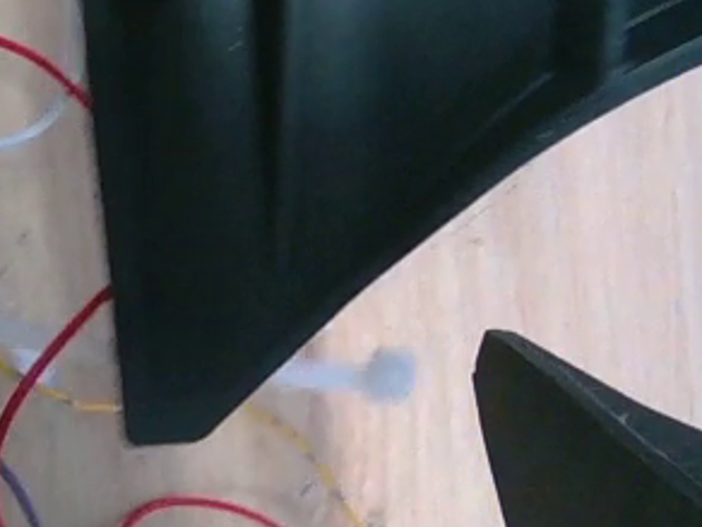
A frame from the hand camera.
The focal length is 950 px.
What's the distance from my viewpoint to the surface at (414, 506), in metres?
0.298 m
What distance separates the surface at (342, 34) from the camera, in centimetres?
11.2 cm
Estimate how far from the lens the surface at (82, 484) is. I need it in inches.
7.7 in
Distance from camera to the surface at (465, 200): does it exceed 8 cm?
yes
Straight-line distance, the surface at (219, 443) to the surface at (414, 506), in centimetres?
9.2 cm
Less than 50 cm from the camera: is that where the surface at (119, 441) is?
yes
